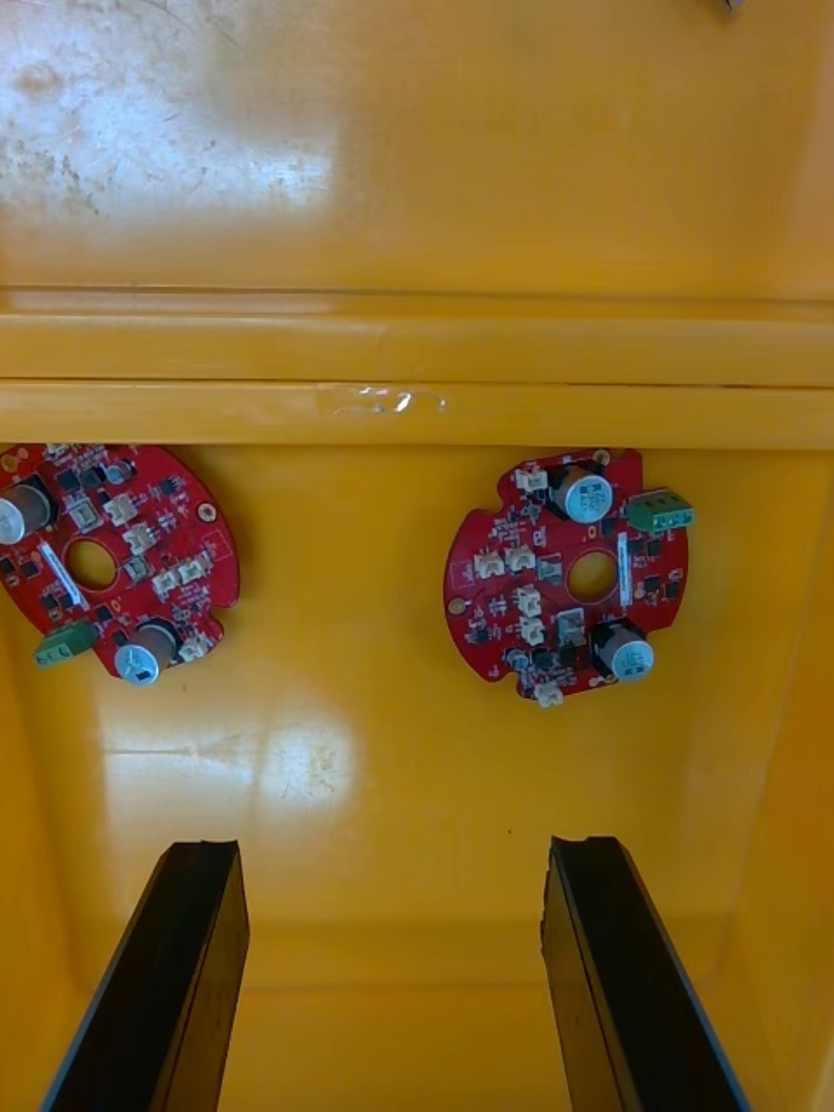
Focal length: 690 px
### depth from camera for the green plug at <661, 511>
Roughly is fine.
About 224mm from the camera.

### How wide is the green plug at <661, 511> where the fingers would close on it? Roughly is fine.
About 22mm.

